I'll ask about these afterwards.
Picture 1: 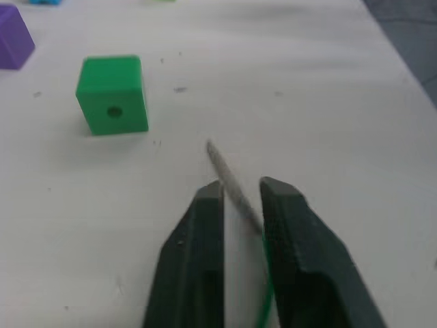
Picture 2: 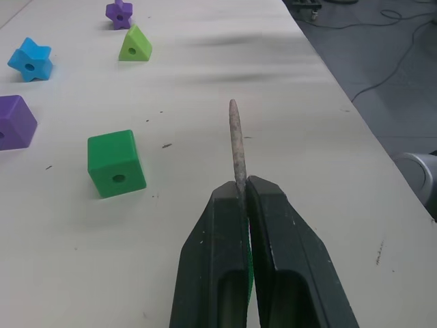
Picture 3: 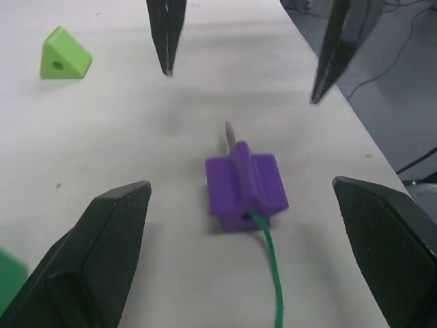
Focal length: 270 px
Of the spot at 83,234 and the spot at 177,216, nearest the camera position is the spot at 83,234.
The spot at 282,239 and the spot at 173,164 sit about 69 mm from each other.
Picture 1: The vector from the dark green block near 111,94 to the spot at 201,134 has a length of 48 mm.
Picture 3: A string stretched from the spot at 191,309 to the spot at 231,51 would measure 202 mm.
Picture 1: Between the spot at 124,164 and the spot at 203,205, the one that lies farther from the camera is the spot at 124,164.
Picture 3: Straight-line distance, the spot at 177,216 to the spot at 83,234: 68 mm.
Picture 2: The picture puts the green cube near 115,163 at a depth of 155 mm.
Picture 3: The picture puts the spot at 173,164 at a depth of 150 mm.
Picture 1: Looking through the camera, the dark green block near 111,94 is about 123 mm away.
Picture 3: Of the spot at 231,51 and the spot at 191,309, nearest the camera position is the spot at 191,309.
